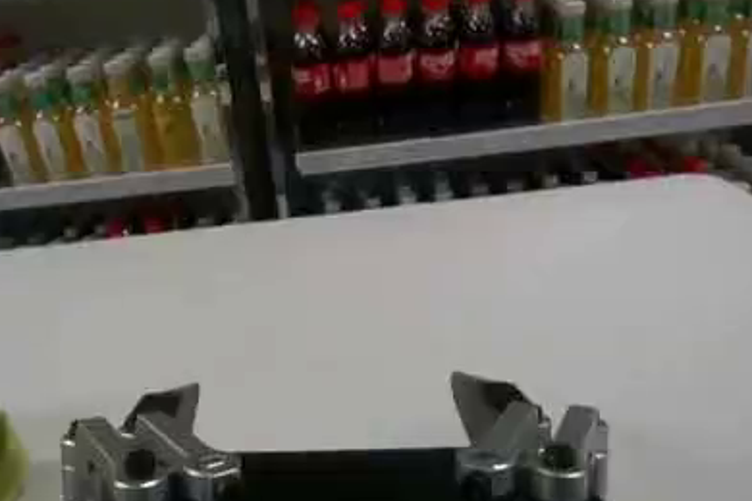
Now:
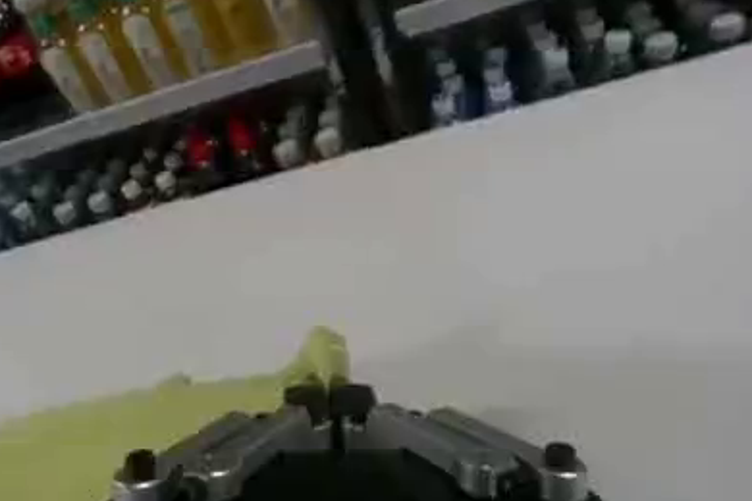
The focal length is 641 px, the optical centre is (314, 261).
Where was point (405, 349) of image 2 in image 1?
[247, 324]
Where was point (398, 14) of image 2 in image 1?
[298, 156]
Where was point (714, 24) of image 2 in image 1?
hidden
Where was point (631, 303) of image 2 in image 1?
[381, 310]
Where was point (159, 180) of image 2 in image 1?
hidden
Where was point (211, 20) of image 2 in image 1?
[149, 131]
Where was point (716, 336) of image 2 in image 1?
[417, 325]
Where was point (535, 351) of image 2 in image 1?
[321, 327]
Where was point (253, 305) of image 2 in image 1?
[152, 299]
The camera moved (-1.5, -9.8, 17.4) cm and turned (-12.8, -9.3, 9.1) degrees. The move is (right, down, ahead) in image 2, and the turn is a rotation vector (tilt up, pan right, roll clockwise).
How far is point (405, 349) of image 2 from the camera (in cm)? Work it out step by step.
Same point in image 1: (247, 324)
Lens distortion: small
Corrected for the turn = (247, 324) rotated by (12.8, 9.3, -9.1) degrees = (351, 182)
Shift in y = 182 - 349 = -167 px
Pixels from centre = 182 - 261 = -79 px
Depth = (focal length * move down - pixels from centre * move ahead) / shift = (641 * (-9.8) - (-79) * 17.4) / (-167) = (-6281.8 - (-1374.6)) / (-167) = -4907.2 / (-167) = 29.4 cm
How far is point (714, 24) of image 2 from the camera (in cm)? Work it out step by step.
Same point in image 1: hidden, so can't triangulate
Estimated depth ~ 85.1 cm
